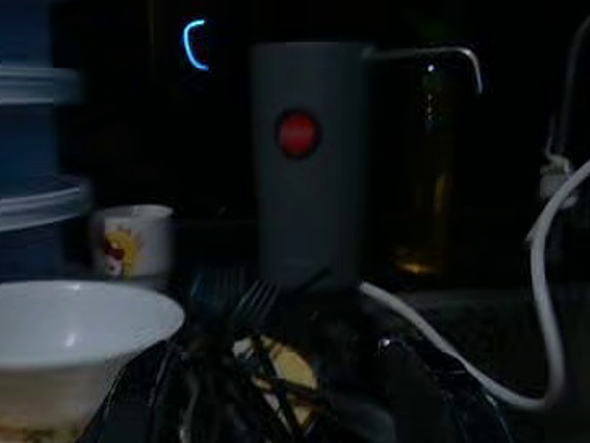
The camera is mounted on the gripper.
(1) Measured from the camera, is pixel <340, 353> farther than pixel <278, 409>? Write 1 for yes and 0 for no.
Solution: 1
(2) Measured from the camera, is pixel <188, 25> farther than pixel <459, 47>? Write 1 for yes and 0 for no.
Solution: 1
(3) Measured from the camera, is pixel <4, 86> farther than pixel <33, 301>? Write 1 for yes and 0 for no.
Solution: 1
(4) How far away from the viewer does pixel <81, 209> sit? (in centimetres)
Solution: 56.5
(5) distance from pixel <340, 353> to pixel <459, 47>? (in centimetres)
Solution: 28.1
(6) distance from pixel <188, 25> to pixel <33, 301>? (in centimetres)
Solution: 38.7
